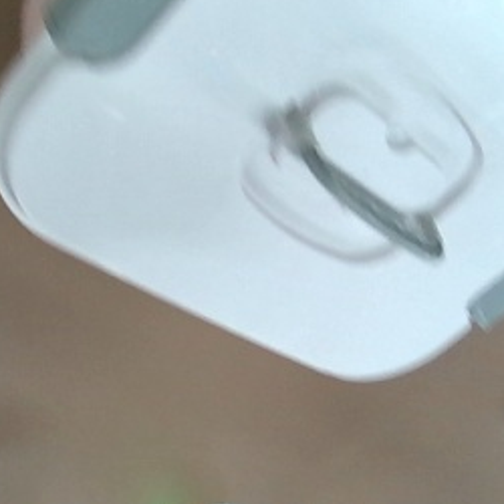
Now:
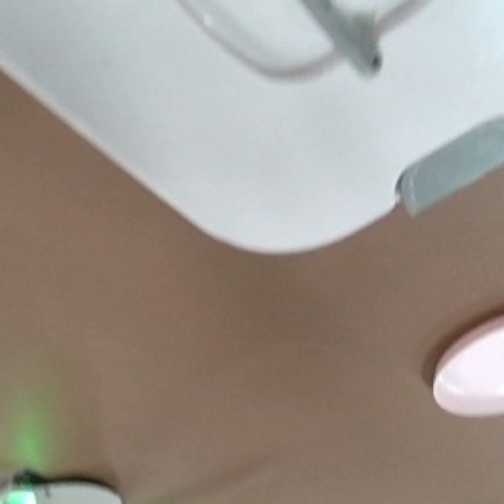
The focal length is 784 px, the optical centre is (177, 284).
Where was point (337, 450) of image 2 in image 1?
[448, 502]
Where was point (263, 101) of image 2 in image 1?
[355, 278]
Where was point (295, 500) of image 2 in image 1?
out of view
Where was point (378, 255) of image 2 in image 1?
hidden
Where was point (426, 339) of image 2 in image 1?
out of view
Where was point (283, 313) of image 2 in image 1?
[379, 395]
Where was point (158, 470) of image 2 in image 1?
out of view
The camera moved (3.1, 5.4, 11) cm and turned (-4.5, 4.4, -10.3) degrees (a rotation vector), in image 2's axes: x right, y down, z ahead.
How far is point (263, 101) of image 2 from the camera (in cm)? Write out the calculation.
Same point in image 1: (355, 278)
Lens distortion: small
Corrected for the turn = (355, 278) rotated by (4.5, -4.4, 10.3) degrees = (297, 243)
Disparity in y = 243 - 101 = 142 px
Pixels from centre = 243 - 284 = -41 px
Depth = (focal length × move down - pixels from centre × move ahead) / disparity = (784 × 5.4 - (-41) × 11) / 142 = (4233.6 - (-451)) / 142 = 4684.6 / 142 = 33.0 cm
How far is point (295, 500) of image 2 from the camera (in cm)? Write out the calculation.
Same point in image 1: out of view, so can't triangulate
Estimated depth ≈ 105.1 cm
